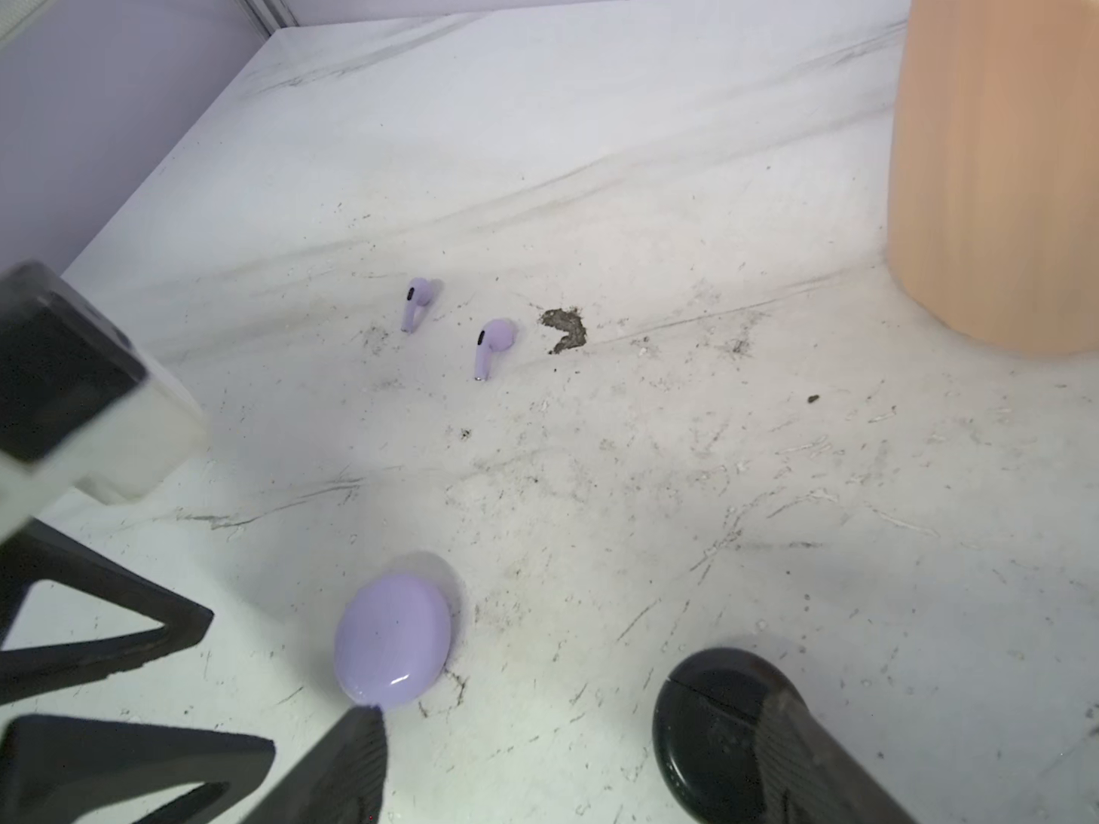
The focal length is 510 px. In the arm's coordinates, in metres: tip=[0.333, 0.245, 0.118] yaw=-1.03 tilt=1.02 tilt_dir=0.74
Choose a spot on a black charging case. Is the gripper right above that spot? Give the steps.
Black charging case: at (712, 745)
Spot straight below the gripper: (647, 736)
Gap right in the picture ~ 0.023 m
Gap up in the picture ~ -0.002 m
Picture right, in the arm's axes = (cos(yaw), sin(yaw)) = (cos(-1.03), sin(-1.03)) = (0.515, -0.857)
Picture up, in the arm's axes = (-sin(yaw), cos(yaw)) = (0.857, 0.515)
Move = gap right * picture right + gap up * picture up = 0.023 * (0.515, -0.857) + (-0.002) * (0.857, 0.515) = (0.010, -0.021) m
Target = tip + move = (0.333, 0.245) + (0.010, -0.021) = (0.343, 0.224) m
Distance to move = sqrt(0.010**2 + (-0.021)**2) = 0.023 m
Lined up (within 0.02 m)? 0.023 >= 0.02, so no
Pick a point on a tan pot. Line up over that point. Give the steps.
Tan pot: at (1097, 171)
Spot straight below the gripper: (647, 736)
Gap right in the picture ~ 0.136 m
Gap up in the picture ~ 0.111 m
Picture right, in the arm's axes = (cos(yaw), sin(yaw)) = (cos(-1.03), sin(-1.03)) = (0.515, -0.857)
Picture up, in the arm's axes = (-sin(yaw), cos(yaw)) = (0.857, 0.515)
Move = gap right * picture right + gap up * picture up = 0.136 * (0.515, -0.857) + 0.111 * (0.857, 0.515) = (0.165, -0.059) m
Target = tip + move = (0.333, 0.245) + (0.165, -0.059) = (0.498, 0.186) m
Distance to move = sqrt(0.165**2 + (-0.059)**2) = 0.175 m
Lined up to begin with (within 0.02 m)? 0.175 >= 0.02, so no
